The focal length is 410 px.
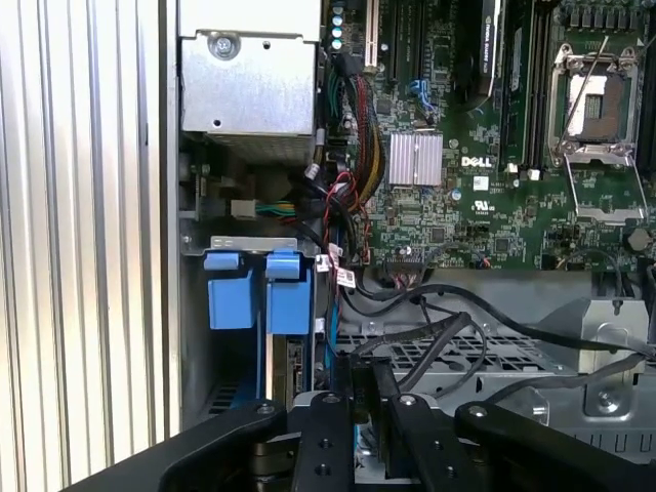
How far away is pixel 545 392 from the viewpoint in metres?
0.285

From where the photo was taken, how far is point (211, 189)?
227mm

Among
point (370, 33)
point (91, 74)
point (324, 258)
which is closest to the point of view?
point (324, 258)

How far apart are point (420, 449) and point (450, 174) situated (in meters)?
0.296

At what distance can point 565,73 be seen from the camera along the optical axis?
0.343m

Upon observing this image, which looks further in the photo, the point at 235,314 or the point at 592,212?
the point at 592,212

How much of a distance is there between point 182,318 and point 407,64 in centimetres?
26.8

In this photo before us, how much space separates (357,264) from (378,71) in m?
0.162

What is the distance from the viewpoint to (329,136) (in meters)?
0.337

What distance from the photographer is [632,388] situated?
0.287 meters

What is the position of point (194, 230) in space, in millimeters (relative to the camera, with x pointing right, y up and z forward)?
(-72, 11, 218)

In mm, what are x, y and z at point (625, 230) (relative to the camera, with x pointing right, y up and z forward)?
(266, 19, 358)

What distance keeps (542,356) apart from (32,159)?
1.489ft

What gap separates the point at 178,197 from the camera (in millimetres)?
202

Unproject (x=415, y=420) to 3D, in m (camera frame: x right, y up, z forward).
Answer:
(0.021, -0.041, 0.097)

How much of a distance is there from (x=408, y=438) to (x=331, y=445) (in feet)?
0.056

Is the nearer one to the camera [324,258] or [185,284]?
[185,284]

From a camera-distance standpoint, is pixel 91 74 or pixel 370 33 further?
pixel 91 74

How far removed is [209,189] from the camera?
0.226 metres

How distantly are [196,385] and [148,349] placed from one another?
0.478 feet

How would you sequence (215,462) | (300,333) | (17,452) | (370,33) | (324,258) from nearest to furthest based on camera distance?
1. (215,462)
2. (300,333)
3. (324,258)
4. (370,33)
5. (17,452)

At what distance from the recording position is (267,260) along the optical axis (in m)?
0.202

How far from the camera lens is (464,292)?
362 millimetres
